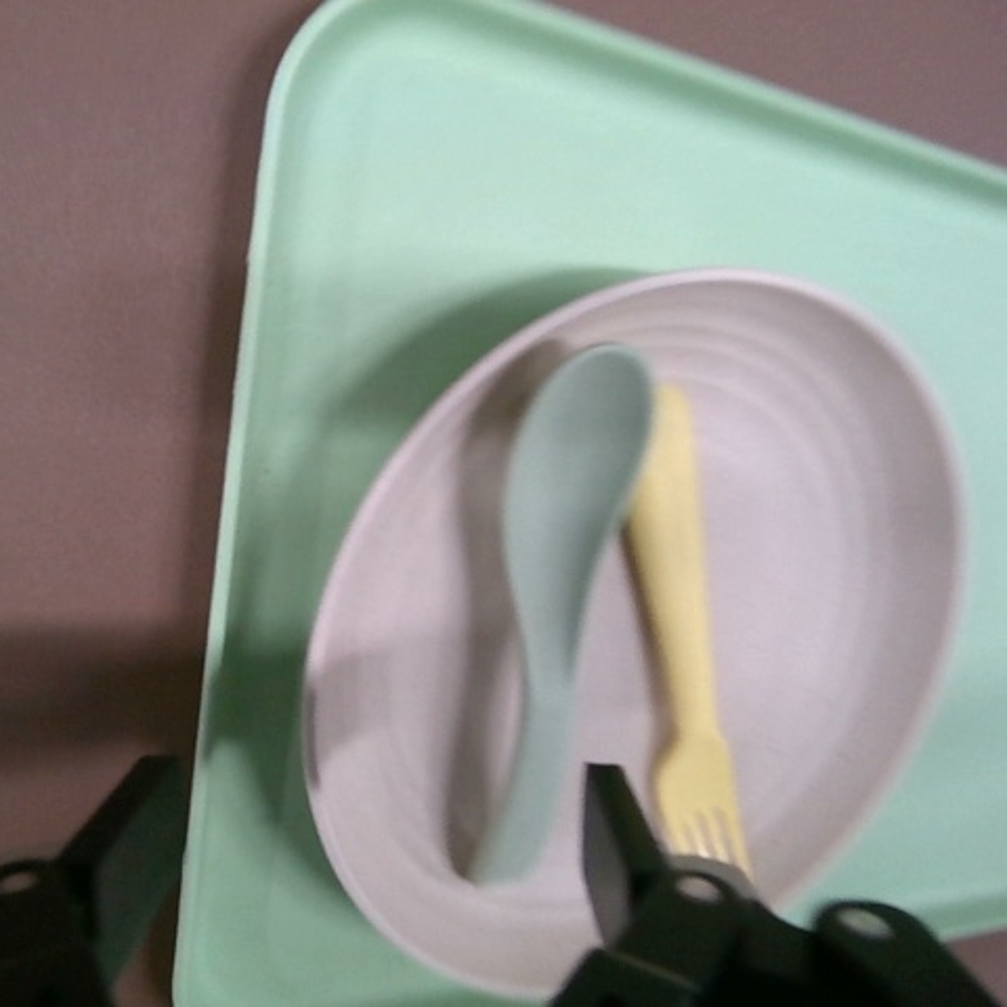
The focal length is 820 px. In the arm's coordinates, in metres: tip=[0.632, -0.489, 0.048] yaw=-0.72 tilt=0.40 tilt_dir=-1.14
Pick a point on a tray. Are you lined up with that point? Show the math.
Tray: at (479, 162)
Spot straight below the gripper: (348, 760)
Offset right in the image ≈ 0.042 m
Offset up in the image ≈ 0.133 m
Image right, in the arm's axes = (cos(yaw), sin(yaw)) = (cos(-0.72), sin(-0.72)) = (0.752, -0.659)
Image up, in the arm's axes = (-sin(yaw), cos(yaw)) = (0.659, 0.752)
Move = offset right × image right + offset up × image up = 0.042 × (0.752, -0.659) + 0.133 × (0.659, 0.752) = (0.119, 0.072) m
New position = tip + move = (0.632, -0.489) + (0.119, 0.072) = (0.751, -0.417) m
Length of the move = √(0.119² + 0.072²) = 0.139 m
Lined up (within 0.02 m)? 0.139 ≥ 0.02, so no
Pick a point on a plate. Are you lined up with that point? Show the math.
Plate: at (829, 462)
Spot straight below the gripper: (348, 760)
Offset right in the image ≈ 0.147 m
Offset up in the image ≈ 0.056 m
Image right, in the arm's axes = (cos(yaw), sin(yaw)) = (cos(-0.72), sin(-0.72)) = (0.752, -0.659)
Image up, in the arm's axes = (-sin(yaw), cos(yaw)) = (0.659, 0.752)
Move = offset right × image right + offset up × image up = 0.147 × (0.752, -0.659) + 0.056 × (0.659, 0.752) = (0.147, -0.055) m
New position = tip + move = (0.632, -0.489) + (0.147, -0.055) = (0.779, -0.544) m
Length of the move = √(0.147² + (-0.055)²) = 0.157 m
Lined up (within 0.02 m)? 0.157 ≥ 0.02, so no
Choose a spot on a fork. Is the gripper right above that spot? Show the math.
Fork: at (693, 770)
Spot straight below the gripper: (348, 760)
Offset right in the image ≈ 0.106 m
Offset up in the image ≈ -0.033 m
Image right, in the arm's axes = (cos(yaw), sin(yaw)) = (cos(-0.72), sin(-0.72)) = (0.752, -0.659)
Image up, in the arm's axes = (-sin(yaw), cos(yaw)) = (0.659, 0.752)
Move = offset right × image right + offset up × image up = 0.106 × (0.752, -0.659) + (-0.033) × (0.659, 0.752) = (0.058, -0.095) m
New position = tip + move = (0.632, -0.489) + (0.058, -0.095) = (0.690, -0.584) m
Length of the move = √(0.058² + (-0.095)²) = 0.111 m
Lined up (within 0.02 m)? 0.111 ≥ 0.02, so no
